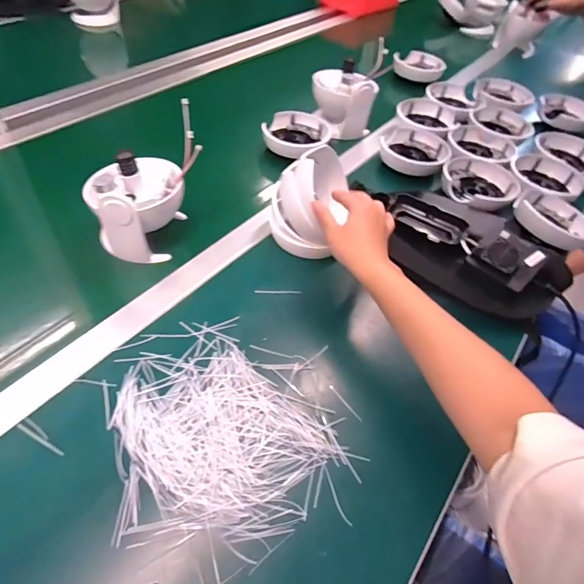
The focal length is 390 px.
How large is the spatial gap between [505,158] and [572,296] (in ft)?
2.087

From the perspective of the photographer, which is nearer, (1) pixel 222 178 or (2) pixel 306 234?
(2) pixel 306 234

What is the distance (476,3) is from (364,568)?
1.558 m

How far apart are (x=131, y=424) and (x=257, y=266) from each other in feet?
0.819

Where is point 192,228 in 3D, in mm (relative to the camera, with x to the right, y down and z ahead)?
(-368, -226, 1423)

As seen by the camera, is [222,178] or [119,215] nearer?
[119,215]

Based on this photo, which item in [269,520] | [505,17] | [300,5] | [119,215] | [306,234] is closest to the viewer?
[269,520]

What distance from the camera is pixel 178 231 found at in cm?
139.1

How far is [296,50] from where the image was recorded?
1.299m

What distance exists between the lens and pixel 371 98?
74.5 centimetres

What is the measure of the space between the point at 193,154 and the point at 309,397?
0.315 m

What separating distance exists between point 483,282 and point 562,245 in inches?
6.02

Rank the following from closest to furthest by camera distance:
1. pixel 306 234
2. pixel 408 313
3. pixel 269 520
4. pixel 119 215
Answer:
pixel 269 520 < pixel 408 313 < pixel 119 215 < pixel 306 234

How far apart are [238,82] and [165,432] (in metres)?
1.254

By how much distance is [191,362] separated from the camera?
408mm

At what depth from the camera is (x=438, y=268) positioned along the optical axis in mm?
556

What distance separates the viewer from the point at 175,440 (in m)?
0.345

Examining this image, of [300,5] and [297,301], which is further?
[300,5]

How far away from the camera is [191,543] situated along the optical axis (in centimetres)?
29.8

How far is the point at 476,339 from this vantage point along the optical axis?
13.55 inches

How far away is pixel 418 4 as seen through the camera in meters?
1.401

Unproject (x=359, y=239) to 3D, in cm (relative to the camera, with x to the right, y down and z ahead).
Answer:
(6.8, -5.3, 42.1)

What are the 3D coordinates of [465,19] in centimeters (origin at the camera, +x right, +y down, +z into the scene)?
(53.2, -84.4, 132.7)
